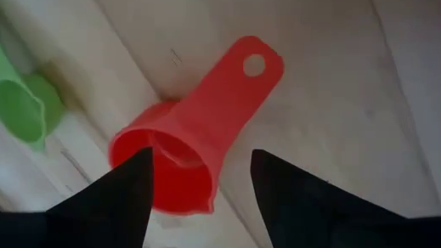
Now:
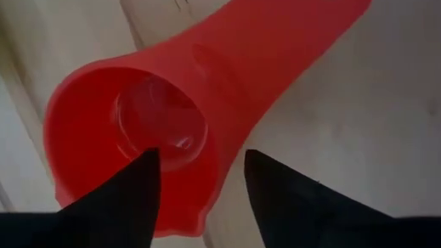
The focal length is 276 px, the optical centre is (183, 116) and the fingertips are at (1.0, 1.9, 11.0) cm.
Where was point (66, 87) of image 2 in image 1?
[115, 139]
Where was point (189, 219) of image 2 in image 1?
[202, 204]
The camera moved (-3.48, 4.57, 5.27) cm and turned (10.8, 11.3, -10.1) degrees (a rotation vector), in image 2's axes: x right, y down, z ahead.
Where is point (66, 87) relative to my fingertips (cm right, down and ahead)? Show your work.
Same point in image 1: (115, 139)
Lens distortion: small
Corrected for the turn = (115, 139) rotated by (-10.8, -11.3, 10.1) degrees = (42, 178)
Shift in y = 178 - 87 = 91 px
Pixels from centre = 178 - 116 = 62 px
Depth = (focal length · move down - pixels from centre · move ahead) / shift = (276 · 4.57 - 62 · 5.27) / 91 = (1261.32 - 326.74) / 91 = 934.58 / 91 = 10.3 cm
Right of the camera = (x - centre x) · depth / focal length = (66 - 183) · 10.3 / 276 = -4.4 cm
Down from the camera = (y - centre y) · depth / focal length = (87 - 116) · 10.3 / 276 = -1.1 cm
From the fingertips = (right, down, depth) - fingertips = (-4.4, -1.1, 10.3) - (1.0, 1.9, 11.0) = (-5.4, -3.0, -0.7) cm
Is that point where the fingertips would close? no
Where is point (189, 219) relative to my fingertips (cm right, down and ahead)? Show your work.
Same point in image 1: (202, 204)
Lens distortion: small
Corrected for the turn = (202, 204) rotated by (-10.8, -11.3, 10.1) degrees = (124, 264)
Shift in x = 124 - 189 = -65 px
Pixels from centre = 124 - 183 = -59 px
Depth = (focal length · move right - pixels from centre · move ahead) / shift = (276 · (-3.48) - (-59) · 5.27) / (-65) = (-960.48 - (-310.93)) / (-65) = -649.55 / (-65) = 10.0 cm
Right of the camera = (x - centre x) · depth / focal length = (189 - 183) · 10.0 / 276 = 0.2 cm
Down from the camera = (y - centre y) · depth / focal length = (219 - 116) · 10.0 / 276 = 3.7 cm
From the fingertips = (right, down, depth) - fingertips = (0.2, 3.7, 10.0) - (1.0, 1.9, 11.0) = (-0.8, 1.8, -1.0) cm
Is that point where the fingertips would close? maybe
